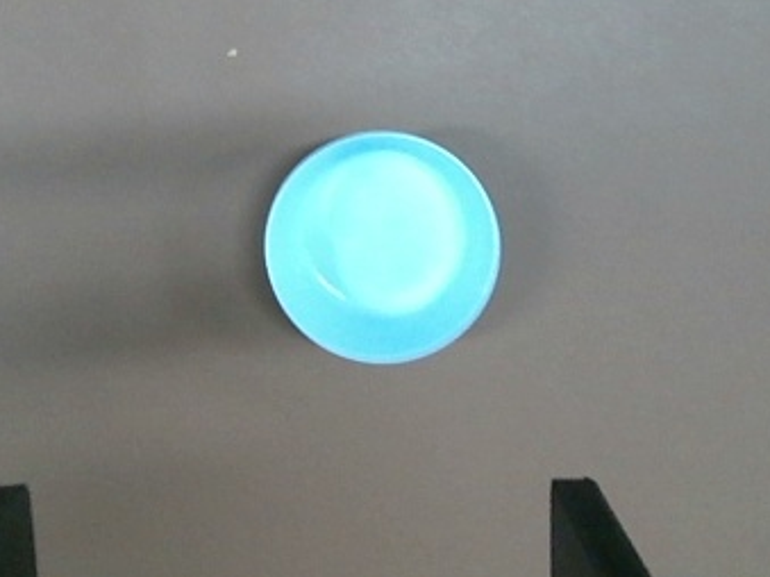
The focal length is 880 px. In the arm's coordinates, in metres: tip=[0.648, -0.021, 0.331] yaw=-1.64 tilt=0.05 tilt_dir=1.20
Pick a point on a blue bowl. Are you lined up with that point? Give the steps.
Blue bowl: at (382, 237)
Spot straight below the gripper: (352, 226)
Offset right in the image ~ 0.016 m
Offset up in the image ~ -0.006 m
Image right, in the arm's axes = (cos(yaw), sin(yaw)) = (cos(-1.64), sin(-1.64)) = (-0.069, -0.998)
Image up, in the arm's axes = (-sin(yaw), cos(yaw)) = (0.998, -0.069)
Move = offset right * image right + offset up * image up = 0.016 * (-0.069, -0.998) + (-0.006) * (0.998, -0.069) = (-0.007, -0.016) m
Target = tip + move = (0.648, -0.021) + (-0.007, -0.016) = (0.641, -0.037) m
Length of the move = sqrt((-0.007)**2 + (-0.016)**2) = 0.017 m
Lined up (within 0.02 m)? 0.017 < 0.02, so yes
